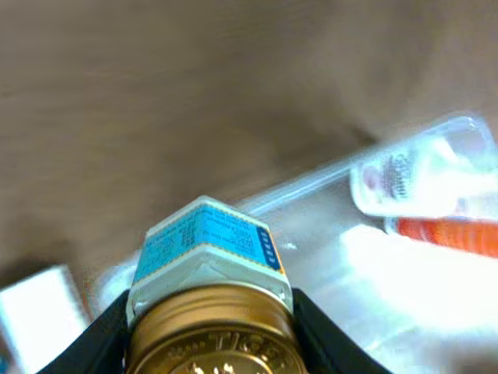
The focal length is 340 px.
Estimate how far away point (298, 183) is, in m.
0.337
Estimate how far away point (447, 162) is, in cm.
24.4
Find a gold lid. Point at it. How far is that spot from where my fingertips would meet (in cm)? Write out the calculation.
Where the fingertips would meet: at (213, 307), depth ≈ 9.5 cm
Gold lid: at (217, 330), depth ≈ 6.7 cm
Forward = object depth − fingertip depth = 6.7 − 9.5 = -2.8 cm
Right of the fingertips ≈ 0.1 cm
Down from the fingertips ≈ -0.5 cm
Straight-line distance = √(forward² + right² + down²) = √((-2.8)² + 0.1² + (-0.5)²) = 2.8 cm
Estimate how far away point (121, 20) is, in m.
0.312
